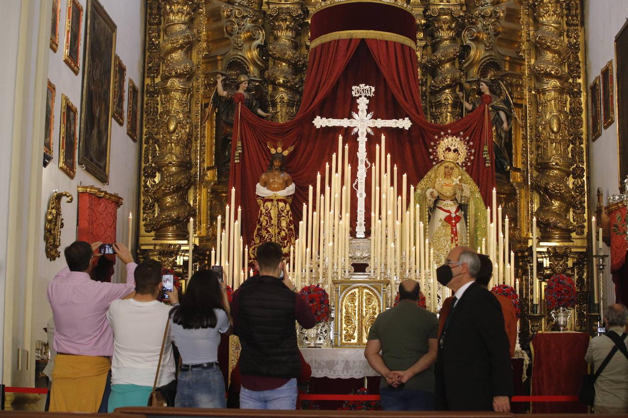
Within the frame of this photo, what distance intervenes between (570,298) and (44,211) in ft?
18.7

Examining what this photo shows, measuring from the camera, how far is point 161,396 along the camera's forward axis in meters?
5.79

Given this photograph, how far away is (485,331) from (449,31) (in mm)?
9961

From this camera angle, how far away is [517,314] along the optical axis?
31.4 feet

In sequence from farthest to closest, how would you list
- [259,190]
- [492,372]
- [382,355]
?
[259,190]
[382,355]
[492,372]

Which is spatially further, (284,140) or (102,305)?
(284,140)

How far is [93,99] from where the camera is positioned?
38.6ft

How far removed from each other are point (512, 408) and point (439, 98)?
7.23m

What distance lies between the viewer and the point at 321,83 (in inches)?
514

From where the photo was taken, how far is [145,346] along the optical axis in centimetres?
586

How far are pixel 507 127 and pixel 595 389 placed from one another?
23.4ft

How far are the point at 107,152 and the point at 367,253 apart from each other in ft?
14.0

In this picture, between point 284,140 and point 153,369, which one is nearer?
point 153,369

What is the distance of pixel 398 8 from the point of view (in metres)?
13.0

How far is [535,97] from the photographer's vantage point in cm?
1433

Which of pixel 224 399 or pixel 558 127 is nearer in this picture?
pixel 224 399

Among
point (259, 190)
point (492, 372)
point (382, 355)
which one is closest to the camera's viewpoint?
point (492, 372)

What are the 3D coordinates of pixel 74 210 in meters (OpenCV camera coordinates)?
(-2.92, 0.01, 10.92)

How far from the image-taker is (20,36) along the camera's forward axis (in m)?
7.07

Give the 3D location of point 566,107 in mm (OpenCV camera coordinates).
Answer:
(3981, -1595, 14117)

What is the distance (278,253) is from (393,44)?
7653 millimetres

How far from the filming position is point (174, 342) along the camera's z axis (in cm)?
588

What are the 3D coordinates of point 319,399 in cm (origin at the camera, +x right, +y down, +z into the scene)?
(4, 151, 709)
